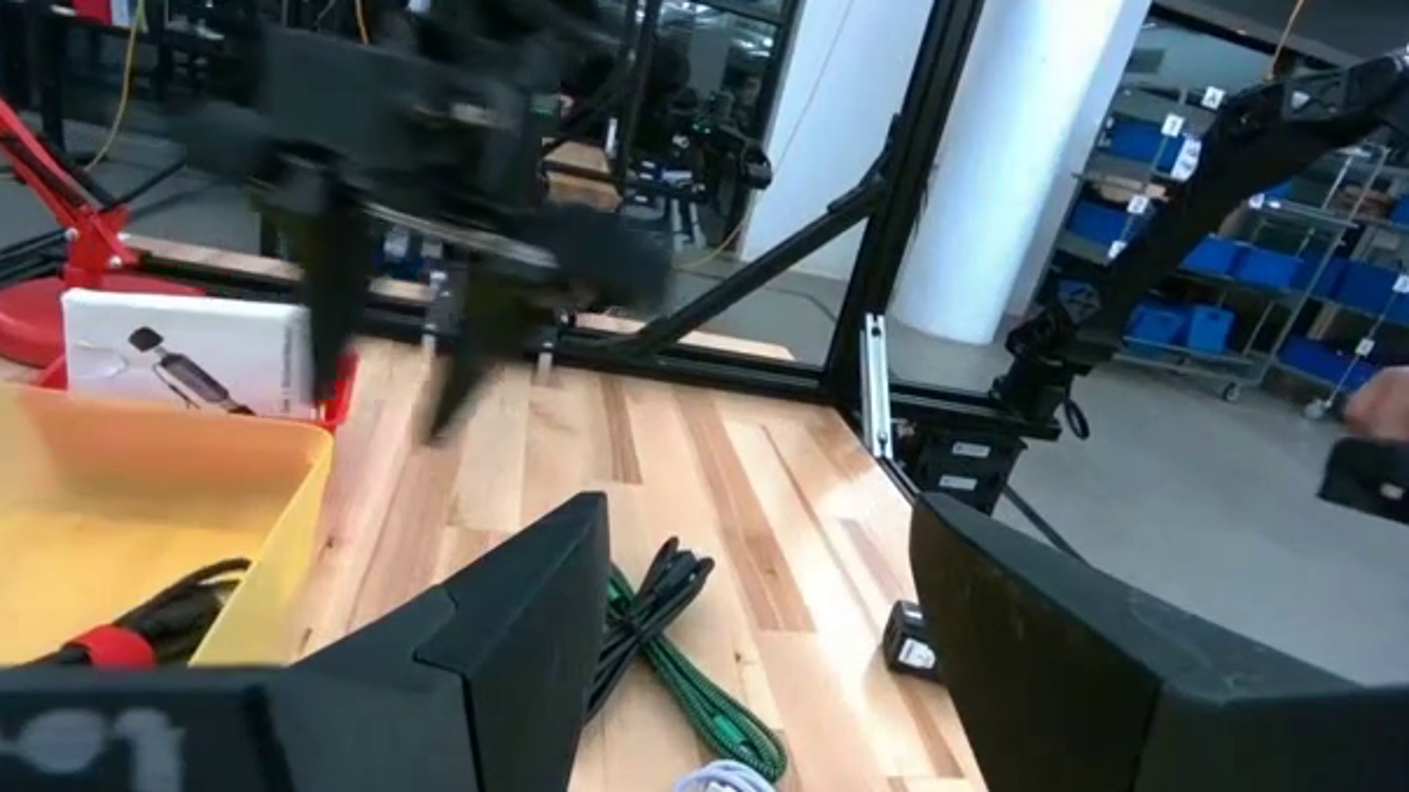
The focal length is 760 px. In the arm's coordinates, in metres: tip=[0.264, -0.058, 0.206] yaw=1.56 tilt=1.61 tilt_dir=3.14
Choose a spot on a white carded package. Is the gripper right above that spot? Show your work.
White carded package: pixel (190, 356)
Spot straight below the gripper: below the picture
Error right in the picture: about -0.272 m
Error up in the picture: about 0.308 m
Picture right, in the arm's axes = (cos(yaw), sin(yaw)) = (cos(1.56), sin(1.56)) = (0.011, 1.000)
Picture up, in the arm's axes = (-sin(yaw), cos(yaw)) = (-1.000, 0.011)
Move = error right * picture right + error up * picture up = -0.272 * (0.011, 1.000) + 0.308 * (-1.000, 0.011) = (-0.311, -0.269) m
Goal = tip + move = (0.264, -0.058) + (-0.311, -0.269) = (-0.047, -0.327) m
Length of the move = sqrt((-0.311)^2 + (-0.269)^2) = 0.411 m
Lined up (within 0.02 m)? 0.411 >= 0.02, so no
